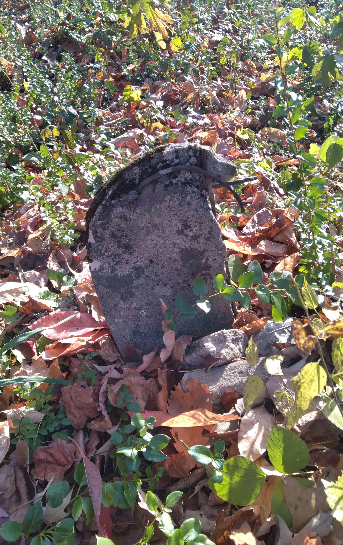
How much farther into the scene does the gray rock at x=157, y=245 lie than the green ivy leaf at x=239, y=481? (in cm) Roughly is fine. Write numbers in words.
fifteen centimetres
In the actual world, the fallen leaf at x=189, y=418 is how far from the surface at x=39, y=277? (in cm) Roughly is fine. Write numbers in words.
forty-eight centimetres
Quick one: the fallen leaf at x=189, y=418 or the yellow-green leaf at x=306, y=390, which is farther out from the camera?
the fallen leaf
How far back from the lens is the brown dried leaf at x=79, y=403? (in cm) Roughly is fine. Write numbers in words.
seventy centimetres
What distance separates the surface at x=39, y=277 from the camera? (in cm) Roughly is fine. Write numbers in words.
ninety-four centimetres
